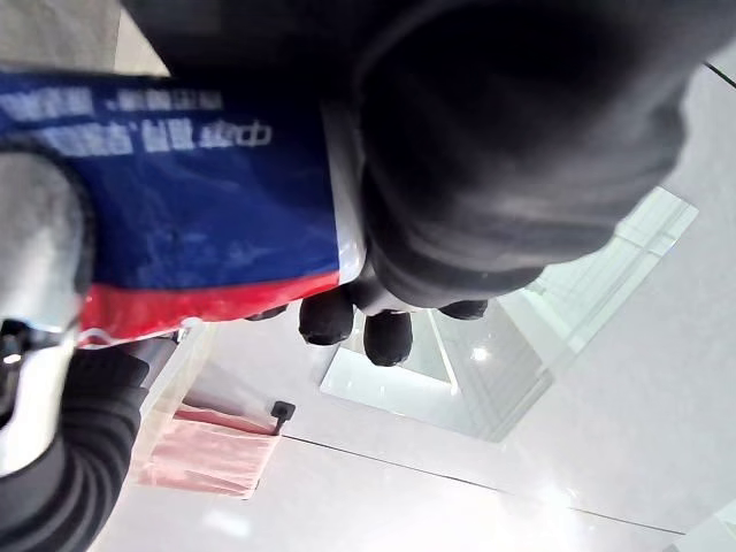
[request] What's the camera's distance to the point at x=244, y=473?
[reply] 99.4 cm.
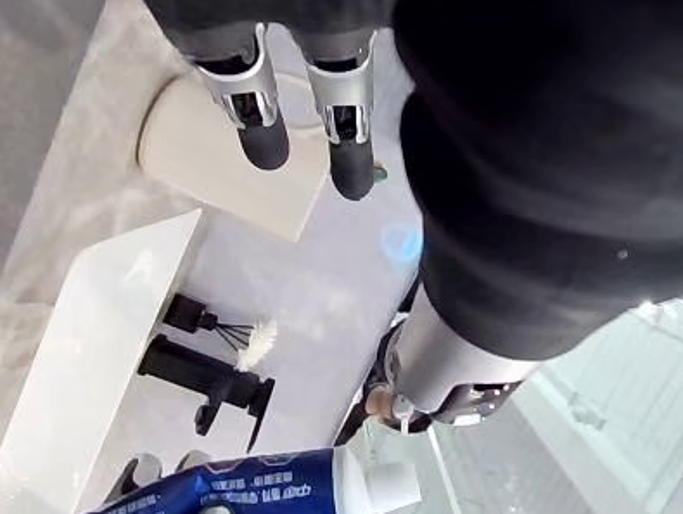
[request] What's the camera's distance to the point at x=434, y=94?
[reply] 6.3 cm.
